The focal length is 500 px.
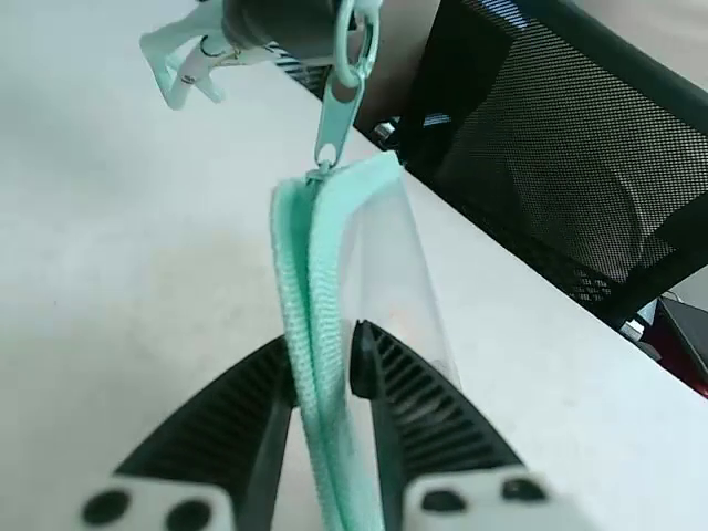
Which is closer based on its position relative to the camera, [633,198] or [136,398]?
[136,398]

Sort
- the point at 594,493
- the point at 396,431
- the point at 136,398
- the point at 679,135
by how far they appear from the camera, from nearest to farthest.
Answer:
the point at 396,431 < the point at 136,398 < the point at 594,493 < the point at 679,135

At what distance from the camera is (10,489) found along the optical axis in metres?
0.198

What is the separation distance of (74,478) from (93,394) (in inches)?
1.52

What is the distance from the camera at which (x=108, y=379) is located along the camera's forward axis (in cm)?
24.2

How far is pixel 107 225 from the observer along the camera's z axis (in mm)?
298

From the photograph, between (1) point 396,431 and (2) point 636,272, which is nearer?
(1) point 396,431

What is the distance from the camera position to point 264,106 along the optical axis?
452 mm

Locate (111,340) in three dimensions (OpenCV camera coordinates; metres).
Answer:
(-0.130, 0.038, 0.255)

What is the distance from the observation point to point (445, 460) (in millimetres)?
86

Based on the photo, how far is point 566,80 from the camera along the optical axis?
1.956ft

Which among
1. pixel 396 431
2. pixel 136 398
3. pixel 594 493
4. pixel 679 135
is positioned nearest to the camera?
pixel 396 431

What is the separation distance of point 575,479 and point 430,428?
0.281 metres

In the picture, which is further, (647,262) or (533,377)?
(647,262)

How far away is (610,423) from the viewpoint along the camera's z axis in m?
0.371

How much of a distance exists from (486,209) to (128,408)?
612 millimetres

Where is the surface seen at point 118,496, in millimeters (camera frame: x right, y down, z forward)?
(-37, 34, 74)

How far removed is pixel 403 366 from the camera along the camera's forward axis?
11.3 centimetres

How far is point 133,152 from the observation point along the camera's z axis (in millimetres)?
346

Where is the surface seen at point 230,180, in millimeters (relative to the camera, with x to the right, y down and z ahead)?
(-101, -63, 370)

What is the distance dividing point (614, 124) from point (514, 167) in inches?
5.48

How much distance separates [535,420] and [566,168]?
0.411m

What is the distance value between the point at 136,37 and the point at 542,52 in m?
0.447
